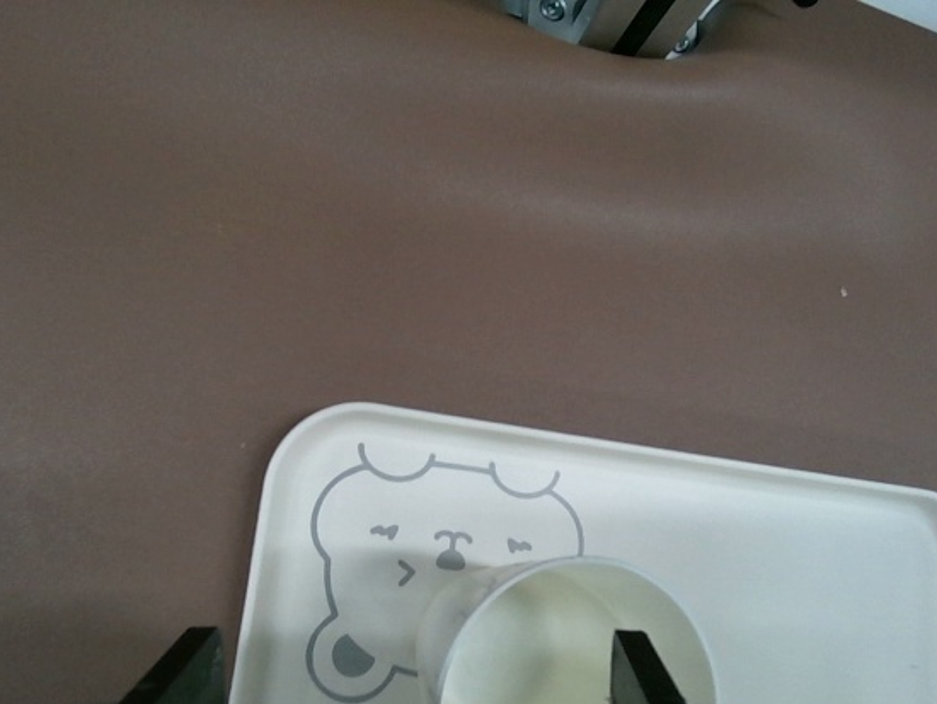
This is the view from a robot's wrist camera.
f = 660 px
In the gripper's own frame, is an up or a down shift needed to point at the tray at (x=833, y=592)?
Down
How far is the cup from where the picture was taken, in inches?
About 9.6 inches
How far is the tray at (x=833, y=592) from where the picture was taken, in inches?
About 11.0 inches
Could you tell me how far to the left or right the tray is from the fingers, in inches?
Right 6.7 inches
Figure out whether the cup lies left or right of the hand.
Right
